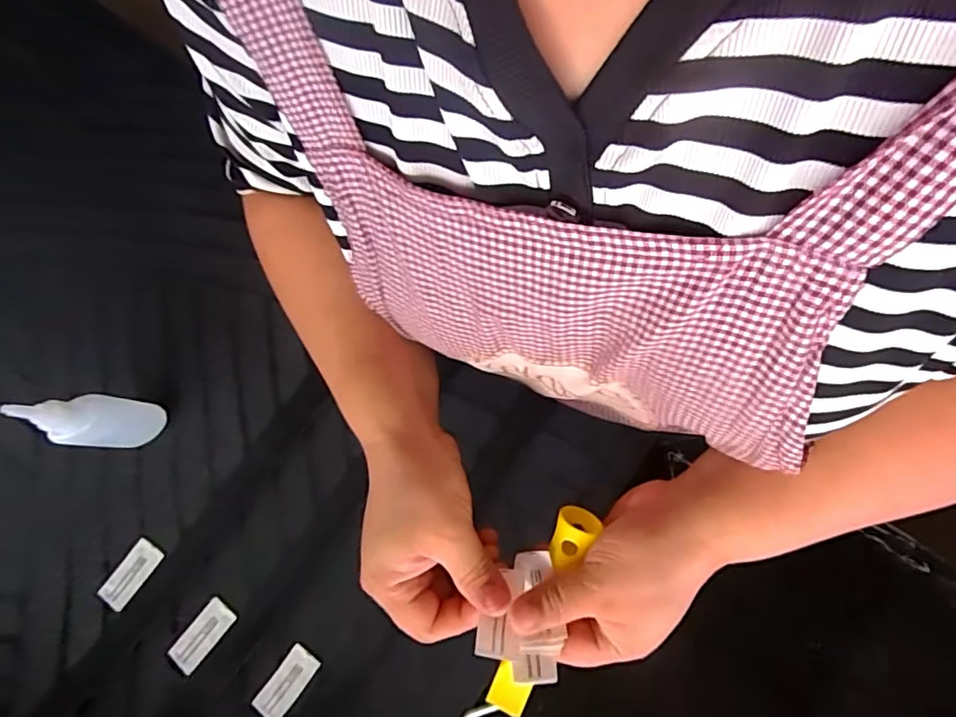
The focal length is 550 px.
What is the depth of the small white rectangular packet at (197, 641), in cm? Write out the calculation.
Edges: (226, 605), (175, 667)
Actual size ≈ 6.3 cm
Size in pixels = √((226 - 175)² + (667 - 605)²) = 80 px
Depth = focal length × actual size / size in pixels = 550 × 6.3 / 80 = 43.3 cm
